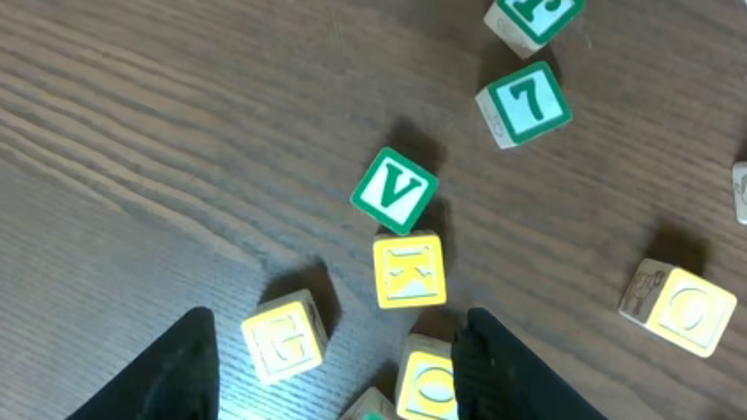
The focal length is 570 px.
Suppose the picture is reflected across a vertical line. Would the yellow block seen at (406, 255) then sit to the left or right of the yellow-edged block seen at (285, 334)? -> left
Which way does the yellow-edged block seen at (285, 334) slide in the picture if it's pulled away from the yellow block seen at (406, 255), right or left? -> left
